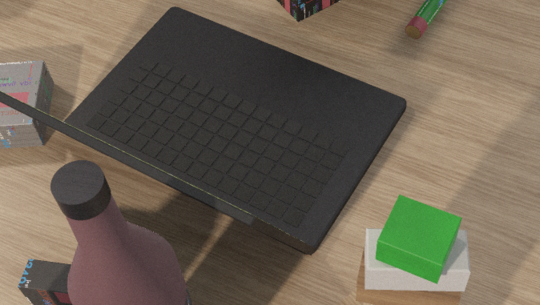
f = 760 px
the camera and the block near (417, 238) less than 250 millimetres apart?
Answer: no
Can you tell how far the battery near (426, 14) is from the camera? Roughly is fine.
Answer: ~881 millimetres
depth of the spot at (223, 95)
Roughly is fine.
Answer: ~837 millimetres
